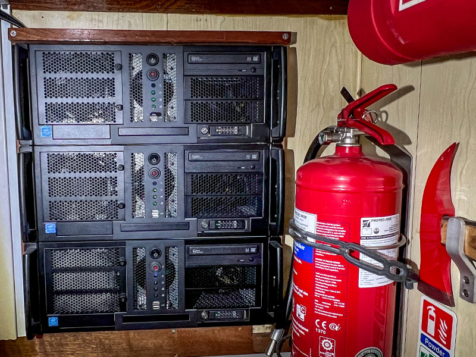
<question>Distance from the spot at (335, 256) to the wooden shelf at pixel (144, 37)? Tell me briefly.</question>
<answer>Around 51.6 centimeters.</answer>
<question>Distance from the spot at (309, 3) to the spot at (144, 180)? Tell me briefly.</question>
<answer>Around 46.3 centimeters.</answer>
<question>Find the distance between the wooden shelf at pixel (144, 37) and the camera. Tell me briefly.</question>
<answer>Close to 100.6 centimeters.</answer>
<question>For this image, is the spot at (70, 131) less than 250 centimeters away from the camera? Write 1 for yes and 0 for no.</question>
<answer>1</answer>
